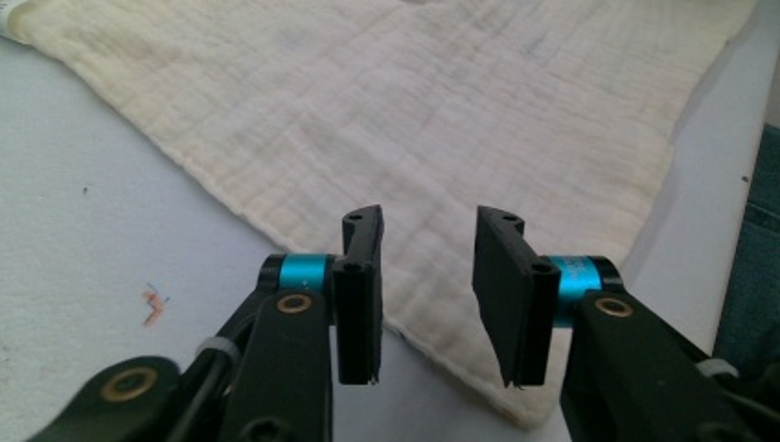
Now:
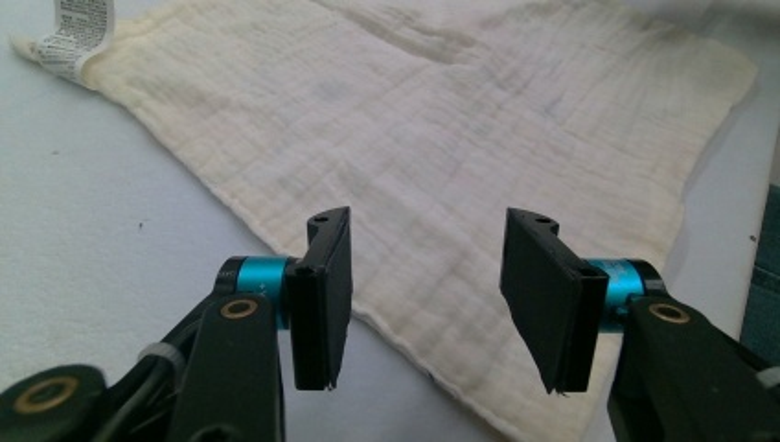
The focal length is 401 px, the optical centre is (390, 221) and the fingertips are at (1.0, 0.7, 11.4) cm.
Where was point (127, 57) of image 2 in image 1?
[63, 6]
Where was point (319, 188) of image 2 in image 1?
[280, 142]
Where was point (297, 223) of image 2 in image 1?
[256, 180]
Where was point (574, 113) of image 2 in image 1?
[558, 53]
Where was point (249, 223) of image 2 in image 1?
[203, 183]
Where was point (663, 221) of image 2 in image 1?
[651, 164]
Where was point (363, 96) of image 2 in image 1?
[328, 42]
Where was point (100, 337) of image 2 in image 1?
[42, 311]
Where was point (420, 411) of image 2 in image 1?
[391, 370]
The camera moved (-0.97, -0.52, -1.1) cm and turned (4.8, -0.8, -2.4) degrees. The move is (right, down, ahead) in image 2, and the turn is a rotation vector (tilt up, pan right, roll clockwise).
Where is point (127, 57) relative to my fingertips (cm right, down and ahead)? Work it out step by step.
In image 1: (63, 6)
Lens distortion: small
With the camera's turn undone = (63, 6) rotated by (-4.8, 0.8, 2.4) degrees = (93, 37)
Disparity in x = 93 - 127 = -34 px
Pixels from centre = 93 - 390 = -297 px
Depth = (focal length · move right - pixels from centre · move ahead) / disparity = (401 · (-0.97) - (-297) · (-1.1)) / (-34) = (-388.97 - 326.7) / (-34) = -715.67 / (-34) = 21.0 cm
Right of the camera ≈ -13.9 cm
Down from the camera ≈ -8.7 cm
Offset = (right, down, depth) - fingertips = (-13.9, -8.7, 21.0) - (1.0, 0.7, 11.4) = (-14.9, -9.4, 9.6) cm
Between the fingers? no
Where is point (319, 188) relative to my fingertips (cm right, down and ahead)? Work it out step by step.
In image 1: (280, 142)
Lens distortion: small
With the camera's turn undone = (280, 142) rotated by (-4.8, 0.8, 2.4) degrees = (290, 172)
Disparity in x = 290 - 319 = -29 px
Pixels from centre = 290 - 390 = -100 px
Depth = (focal length · move right - pixels from centre · move ahead) / disparity = (401 · (-0.97) - (-100) · (-1.1)) / (-29) = (-388.97 - 110) / (-29) = -498.97 / (-29) = 17.2 cm
Right of the camera = (x - centre x) · depth / focal length = (319 - 390) · 17.2 / 401 = -3.0 cm
Down from the camera = (y - centre y) · depth / focal length = (188 - 221) · 17.2 / 401 = -1.4 cm
Offset = (right, down, depth) - fingertips = (-3.0, -1.4, 17.2) - (1.0, 0.7, 11.4) = (-4.0, -2.1, 5.8) cm
Between the fingers? no
